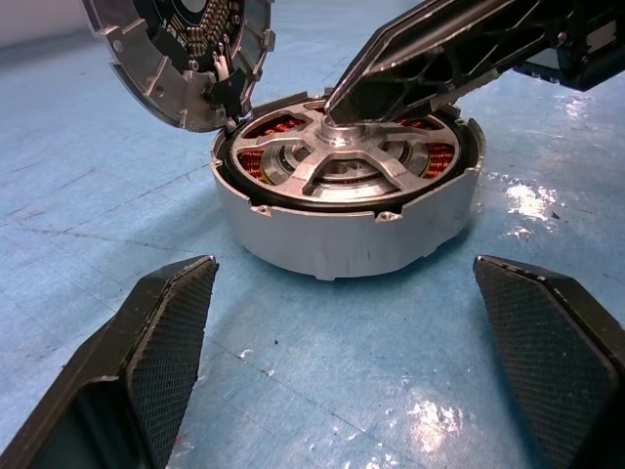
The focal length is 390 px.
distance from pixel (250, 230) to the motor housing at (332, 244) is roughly 27 mm
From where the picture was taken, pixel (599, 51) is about 112 mm away.
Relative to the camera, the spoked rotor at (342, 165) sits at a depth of 130 mm.
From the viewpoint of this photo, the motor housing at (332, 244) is 109 mm away.
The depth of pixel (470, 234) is 143 mm.
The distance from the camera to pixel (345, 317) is 118 mm.
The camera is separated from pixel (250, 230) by 119 mm.
